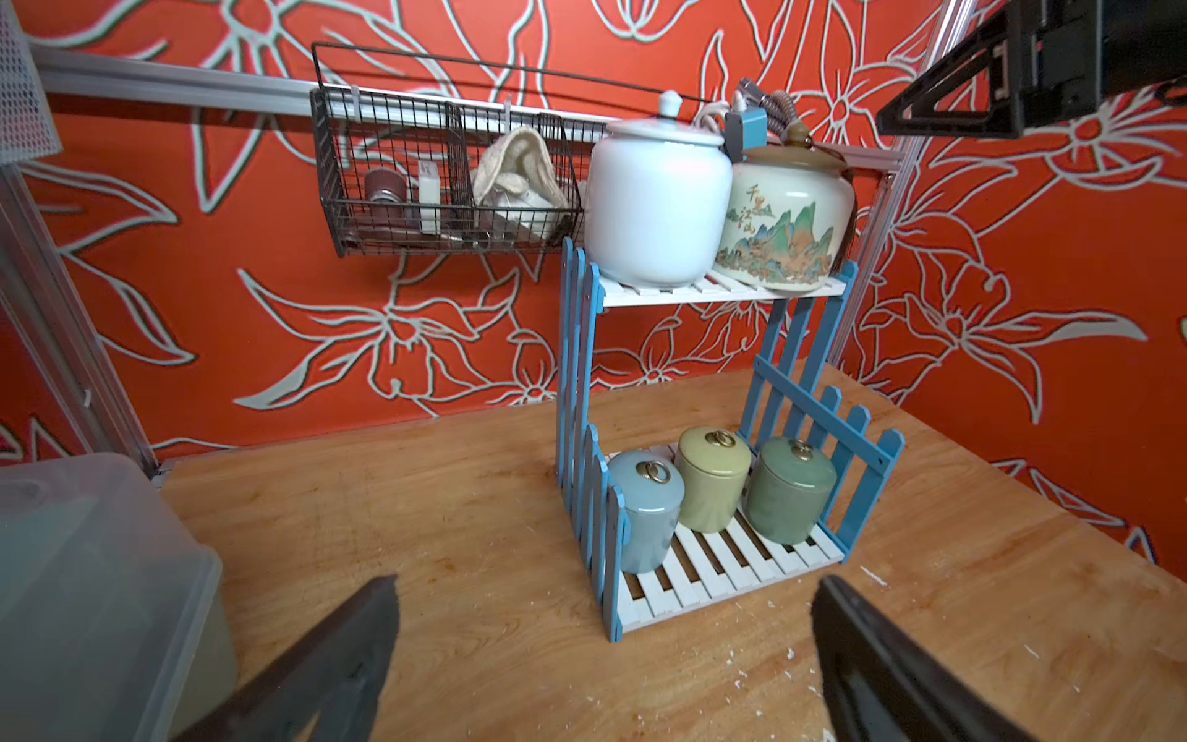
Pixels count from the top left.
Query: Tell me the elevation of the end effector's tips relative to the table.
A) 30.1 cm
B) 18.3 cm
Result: A
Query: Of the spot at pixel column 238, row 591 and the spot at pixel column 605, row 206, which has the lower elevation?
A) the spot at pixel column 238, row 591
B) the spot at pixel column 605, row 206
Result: A
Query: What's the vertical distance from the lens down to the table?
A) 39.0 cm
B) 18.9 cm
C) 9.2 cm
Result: A
